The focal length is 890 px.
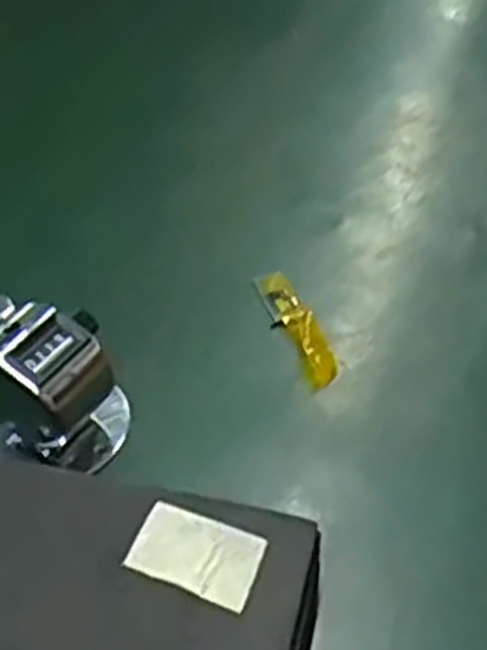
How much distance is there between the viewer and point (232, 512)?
0.889ft

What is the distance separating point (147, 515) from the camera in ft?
0.894

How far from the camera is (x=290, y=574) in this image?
0.847 ft

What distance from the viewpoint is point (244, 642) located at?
9.58 inches

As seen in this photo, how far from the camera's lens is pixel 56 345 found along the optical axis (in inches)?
11.92

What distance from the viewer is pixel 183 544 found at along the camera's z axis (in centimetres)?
26.4

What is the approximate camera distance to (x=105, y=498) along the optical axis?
280 millimetres

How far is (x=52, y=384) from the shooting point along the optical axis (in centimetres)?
29.7

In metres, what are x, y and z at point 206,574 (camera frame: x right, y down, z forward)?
(-0.011, 0.072, 0.257)

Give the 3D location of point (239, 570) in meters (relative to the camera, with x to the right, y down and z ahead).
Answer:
(-0.001, 0.072, 0.258)

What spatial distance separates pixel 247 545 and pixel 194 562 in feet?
0.054

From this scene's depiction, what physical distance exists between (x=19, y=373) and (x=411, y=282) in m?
0.173

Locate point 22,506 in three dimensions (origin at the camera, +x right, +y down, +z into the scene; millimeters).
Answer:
(-68, 57, 282)

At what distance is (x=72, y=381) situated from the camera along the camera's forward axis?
30.3 centimetres
